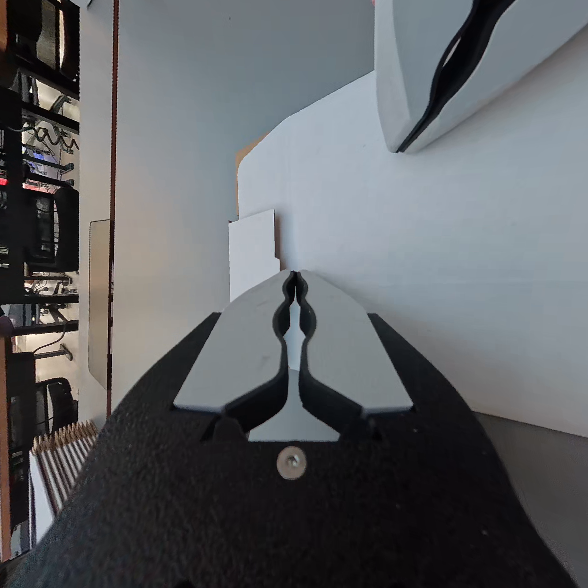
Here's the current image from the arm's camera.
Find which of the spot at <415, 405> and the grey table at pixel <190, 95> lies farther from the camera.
grey table at pixel <190, 95>
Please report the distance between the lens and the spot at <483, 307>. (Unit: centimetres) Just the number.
9.8
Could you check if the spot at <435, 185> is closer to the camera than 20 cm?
yes
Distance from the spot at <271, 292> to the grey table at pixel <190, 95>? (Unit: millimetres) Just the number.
225
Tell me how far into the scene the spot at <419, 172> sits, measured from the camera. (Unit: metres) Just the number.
0.110
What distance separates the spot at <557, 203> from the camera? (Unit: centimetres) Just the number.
8.5
